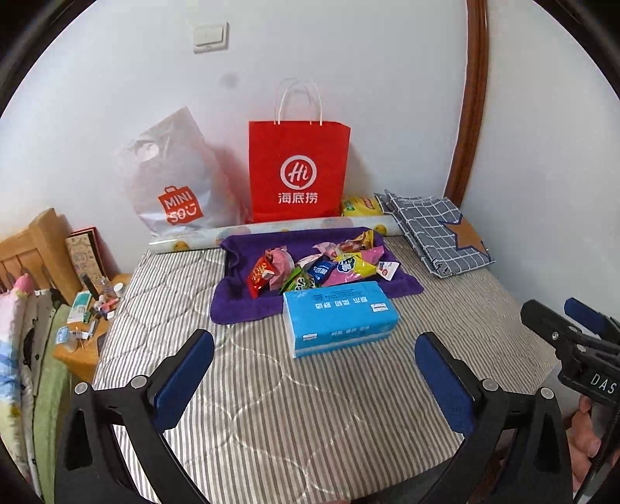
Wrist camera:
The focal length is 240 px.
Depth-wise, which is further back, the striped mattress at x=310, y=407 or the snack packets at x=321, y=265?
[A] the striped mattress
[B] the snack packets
[B] the snack packets
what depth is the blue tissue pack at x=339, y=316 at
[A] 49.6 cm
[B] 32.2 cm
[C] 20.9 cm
[B] 32.2 cm
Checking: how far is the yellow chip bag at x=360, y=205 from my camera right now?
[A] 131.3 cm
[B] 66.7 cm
[B] 66.7 cm
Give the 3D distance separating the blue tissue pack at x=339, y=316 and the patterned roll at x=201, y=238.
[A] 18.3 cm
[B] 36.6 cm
[B] 36.6 cm
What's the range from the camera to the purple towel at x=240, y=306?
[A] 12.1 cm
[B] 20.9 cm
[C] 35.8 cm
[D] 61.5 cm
[C] 35.8 cm
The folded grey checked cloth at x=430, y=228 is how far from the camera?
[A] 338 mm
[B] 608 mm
[B] 608 mm
